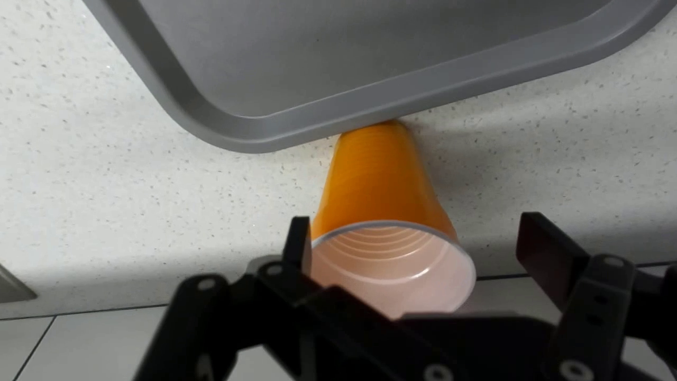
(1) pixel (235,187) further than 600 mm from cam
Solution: no
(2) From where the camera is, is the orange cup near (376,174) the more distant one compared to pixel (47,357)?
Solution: no
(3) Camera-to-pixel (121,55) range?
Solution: Around 244 mm.
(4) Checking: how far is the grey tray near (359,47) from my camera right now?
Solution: Somewhere near 233 mm.
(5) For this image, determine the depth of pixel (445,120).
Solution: Approximately 268 mm.
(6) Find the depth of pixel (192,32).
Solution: Pixel (192,32) sits about 230 mm away.
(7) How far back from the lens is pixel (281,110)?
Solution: About 263 mm from the camera.
